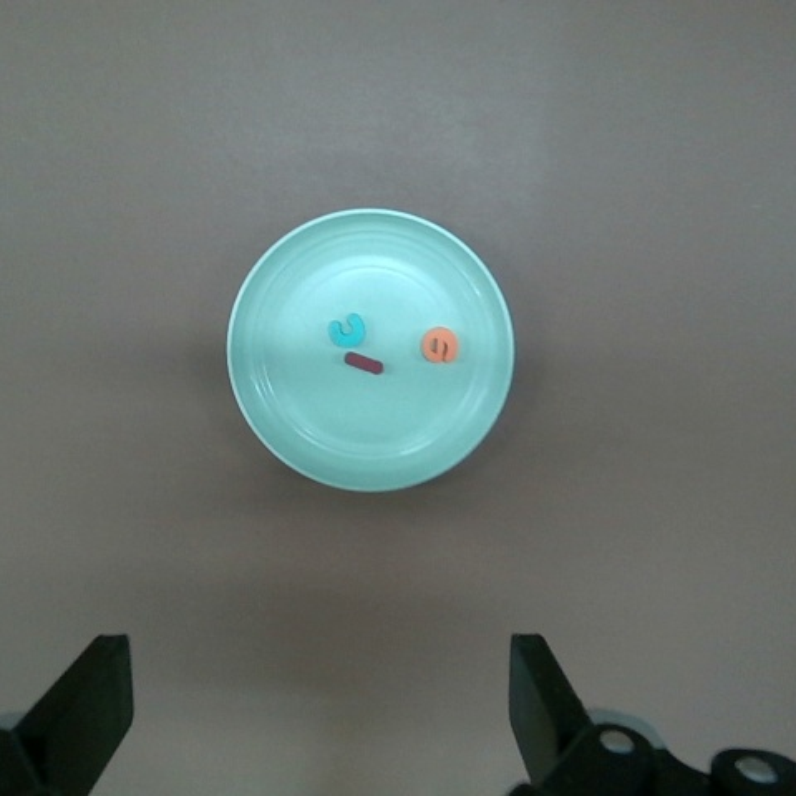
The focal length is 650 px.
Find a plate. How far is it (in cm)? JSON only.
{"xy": [370, 344], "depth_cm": 46.5}
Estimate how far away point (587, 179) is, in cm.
43.8
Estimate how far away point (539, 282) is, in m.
0.456
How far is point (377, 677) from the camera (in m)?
0.533
